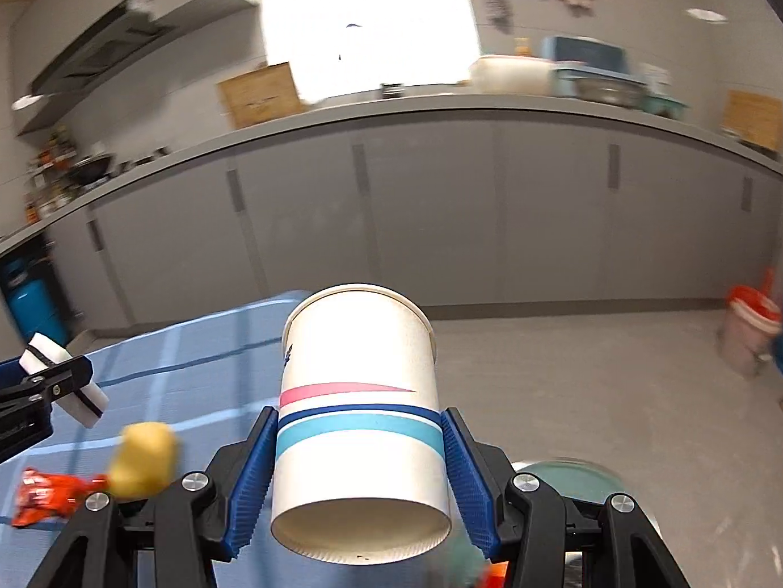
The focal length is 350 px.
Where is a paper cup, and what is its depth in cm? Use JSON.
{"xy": [361, 482], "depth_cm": 8.2}
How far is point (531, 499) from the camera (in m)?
0.07
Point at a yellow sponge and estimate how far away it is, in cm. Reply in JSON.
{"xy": [143, 464], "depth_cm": 22.0}
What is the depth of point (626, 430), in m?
0.70
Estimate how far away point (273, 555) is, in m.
0.18
